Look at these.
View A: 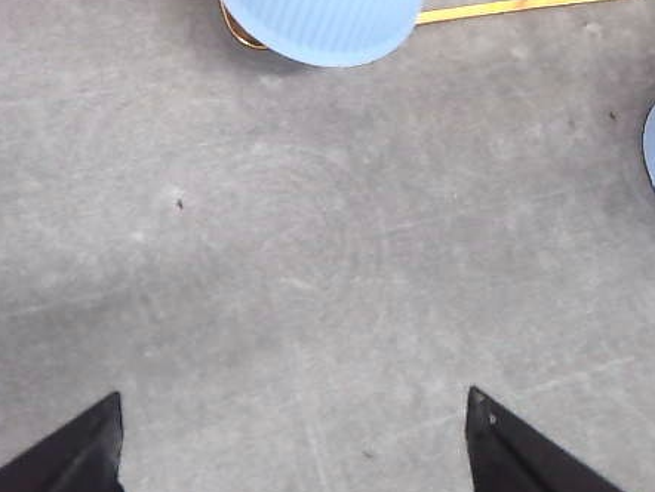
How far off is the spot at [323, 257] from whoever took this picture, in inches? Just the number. 11.0
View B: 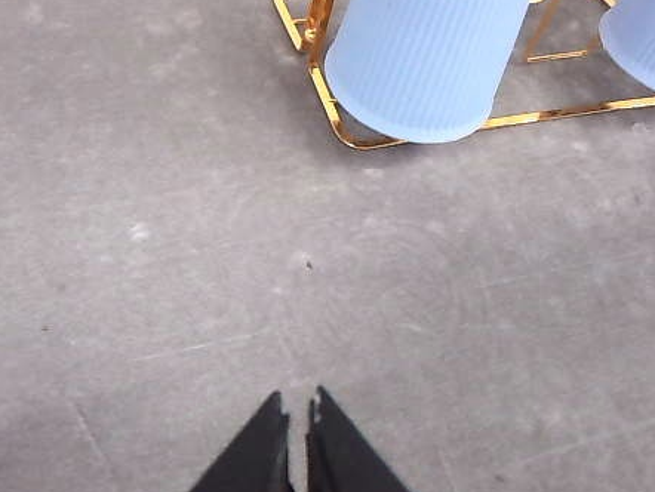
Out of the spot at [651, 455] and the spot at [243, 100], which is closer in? spot at [651, 455]
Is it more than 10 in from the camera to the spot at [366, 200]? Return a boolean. true
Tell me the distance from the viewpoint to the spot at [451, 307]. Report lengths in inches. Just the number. 12.6
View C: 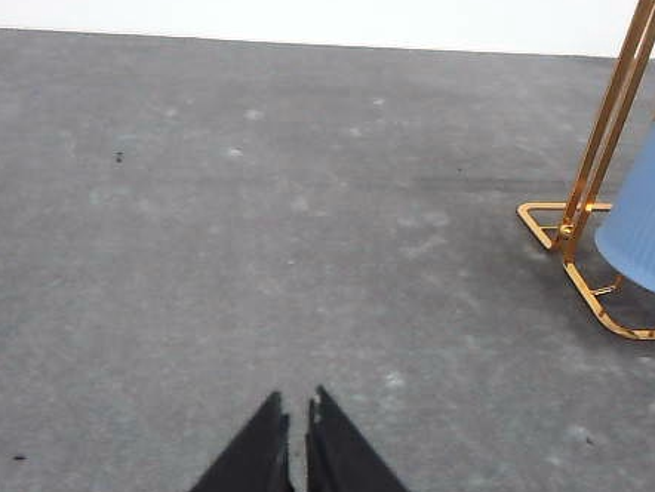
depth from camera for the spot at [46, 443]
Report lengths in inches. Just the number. 9.7
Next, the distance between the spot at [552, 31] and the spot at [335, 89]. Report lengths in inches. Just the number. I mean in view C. 10.8
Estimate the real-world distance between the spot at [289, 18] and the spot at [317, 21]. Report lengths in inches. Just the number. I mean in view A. 0.4
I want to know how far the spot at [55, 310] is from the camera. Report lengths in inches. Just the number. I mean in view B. 11.0
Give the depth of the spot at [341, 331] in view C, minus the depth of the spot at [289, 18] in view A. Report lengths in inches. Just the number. 3.3
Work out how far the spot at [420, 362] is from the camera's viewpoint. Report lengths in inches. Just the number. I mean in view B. 11.8
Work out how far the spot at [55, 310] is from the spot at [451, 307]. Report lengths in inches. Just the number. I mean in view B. 7.0
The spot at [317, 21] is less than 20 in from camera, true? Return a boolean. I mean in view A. true
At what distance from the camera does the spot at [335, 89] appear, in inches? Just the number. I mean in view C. 23.6
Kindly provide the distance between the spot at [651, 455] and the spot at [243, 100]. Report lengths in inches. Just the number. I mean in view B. 10.3
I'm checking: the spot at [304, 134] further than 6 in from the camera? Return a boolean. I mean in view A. true
